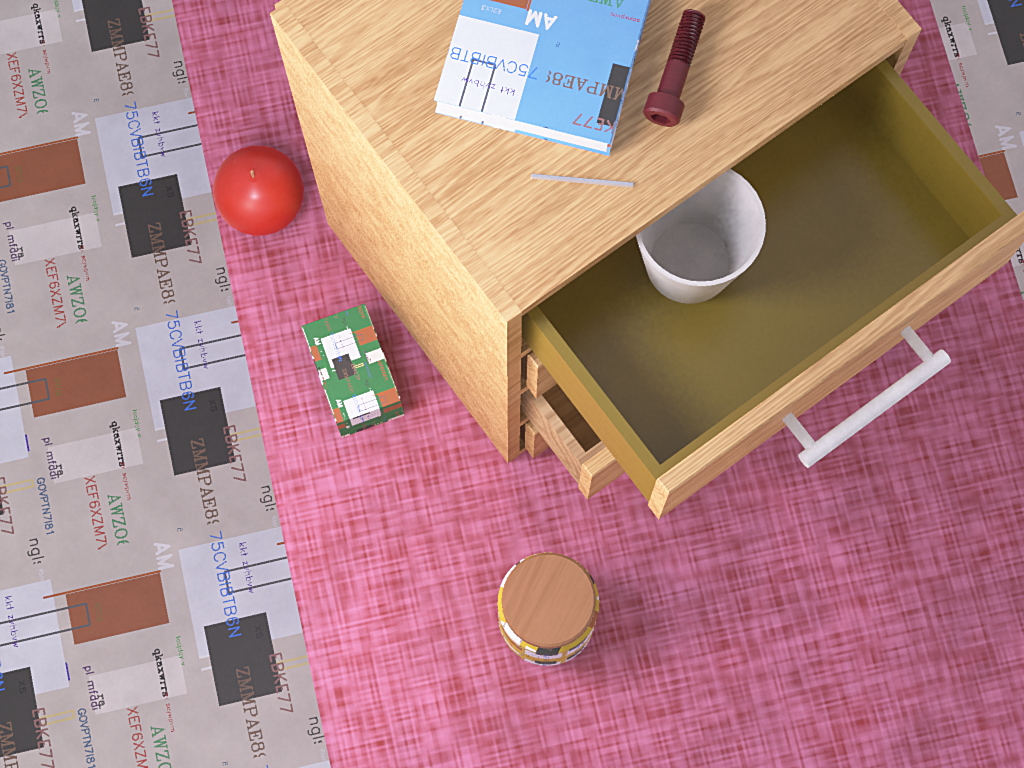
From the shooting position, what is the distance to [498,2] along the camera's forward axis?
4.240 ft

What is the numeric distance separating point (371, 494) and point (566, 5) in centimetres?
52.7

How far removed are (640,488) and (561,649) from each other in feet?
0.839

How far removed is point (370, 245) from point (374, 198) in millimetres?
167

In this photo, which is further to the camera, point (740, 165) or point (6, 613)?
point (6, 613)

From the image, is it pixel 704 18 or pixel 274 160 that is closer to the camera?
pixel 704 18

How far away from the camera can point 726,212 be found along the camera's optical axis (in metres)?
1.345

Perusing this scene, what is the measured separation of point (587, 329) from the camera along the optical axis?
4.473 ft

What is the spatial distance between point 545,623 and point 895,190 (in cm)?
42.6

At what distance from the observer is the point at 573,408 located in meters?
1.562

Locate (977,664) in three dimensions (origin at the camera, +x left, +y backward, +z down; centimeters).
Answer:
(-38.2, -162.9, 23.0)

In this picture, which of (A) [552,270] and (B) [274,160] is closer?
(A) [552,270]

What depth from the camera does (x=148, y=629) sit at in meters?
2.370

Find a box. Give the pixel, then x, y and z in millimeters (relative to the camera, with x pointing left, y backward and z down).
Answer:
(353,370), at (131, -1636, -11)

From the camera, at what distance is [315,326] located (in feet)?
5.397

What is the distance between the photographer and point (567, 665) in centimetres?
162.9

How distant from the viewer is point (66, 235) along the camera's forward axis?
2494 mm

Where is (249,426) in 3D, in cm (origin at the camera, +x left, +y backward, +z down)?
(32.2, -243.3, 5.2)
